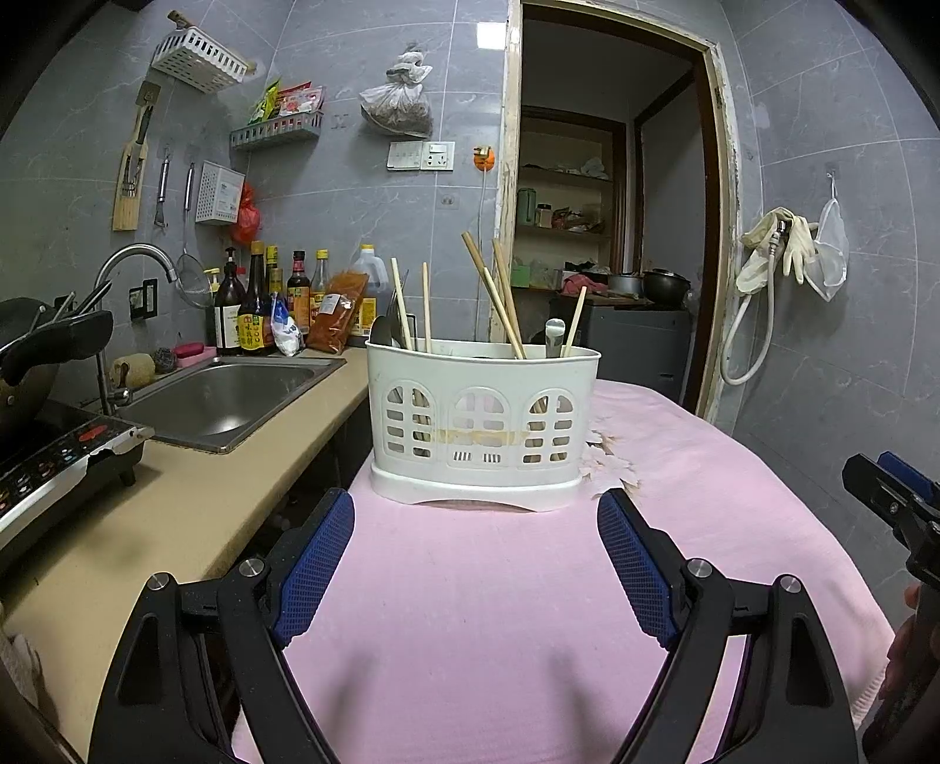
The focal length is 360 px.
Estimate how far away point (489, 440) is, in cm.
26.7
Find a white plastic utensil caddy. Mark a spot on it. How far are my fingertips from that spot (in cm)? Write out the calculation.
Where the fingertips would meet: pixel (471, 491), depth ≈ 13.1 cm
White plastic utensil caddy: pixel (482, 424), depth ≈ 26.3 cm
Ahead = object depth - fingertip depth = 26.3 - 13.1 = 13.2 cm
Right of the fingertips ≈ 0.8 cm
Down from the fingertips ≈ -1.5 cm
Distance = √(ahead² + right² + down²) = √(13.2² + 0.8² + (-1.5)²) = 13.3 cm
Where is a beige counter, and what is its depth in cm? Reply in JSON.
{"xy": [177, 512], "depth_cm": 21.4}
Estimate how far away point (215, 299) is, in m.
0.68
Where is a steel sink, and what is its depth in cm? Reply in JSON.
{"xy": [224, 400], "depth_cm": 66.3}
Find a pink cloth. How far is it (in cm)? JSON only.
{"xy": [482, 588], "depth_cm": 20.0}
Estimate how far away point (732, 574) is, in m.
0.20
